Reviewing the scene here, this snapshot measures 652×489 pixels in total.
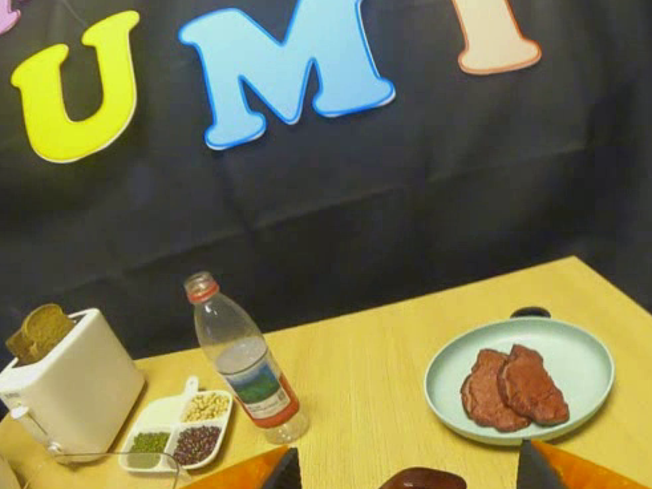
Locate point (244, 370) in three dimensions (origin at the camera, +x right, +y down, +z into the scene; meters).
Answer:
(-0.082, 0.135, 0.394)

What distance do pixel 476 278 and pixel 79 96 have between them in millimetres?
885

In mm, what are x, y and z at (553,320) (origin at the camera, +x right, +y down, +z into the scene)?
(258, 99, 432)

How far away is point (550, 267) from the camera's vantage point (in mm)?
616

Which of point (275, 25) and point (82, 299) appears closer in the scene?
point (275, 25)

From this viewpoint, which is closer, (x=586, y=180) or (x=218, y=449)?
(x=218, y=449)

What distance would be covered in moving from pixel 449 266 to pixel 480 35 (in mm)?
486

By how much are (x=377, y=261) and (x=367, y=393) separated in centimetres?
32.4

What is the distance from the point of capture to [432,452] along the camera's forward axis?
0.348 meters

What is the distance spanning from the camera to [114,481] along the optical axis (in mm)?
429

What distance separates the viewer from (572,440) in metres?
0.293

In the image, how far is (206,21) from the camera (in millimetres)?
676

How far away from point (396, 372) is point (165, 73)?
694 millimetres

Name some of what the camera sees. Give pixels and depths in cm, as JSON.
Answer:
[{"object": "white toaster", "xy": [72, 390], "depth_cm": 45.8}, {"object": "green plate", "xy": [583, 370], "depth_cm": 35.9}, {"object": "plastic bottle", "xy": [244, 356], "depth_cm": 39.4}]

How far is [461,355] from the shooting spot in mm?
462

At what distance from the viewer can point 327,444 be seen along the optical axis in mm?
407

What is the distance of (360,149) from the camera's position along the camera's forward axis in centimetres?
70.7

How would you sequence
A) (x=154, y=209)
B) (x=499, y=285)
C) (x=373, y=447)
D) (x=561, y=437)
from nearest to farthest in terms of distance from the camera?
(x=561, y=437), (x=373, y=447), (x=499, y=285), (x=154, y=209)
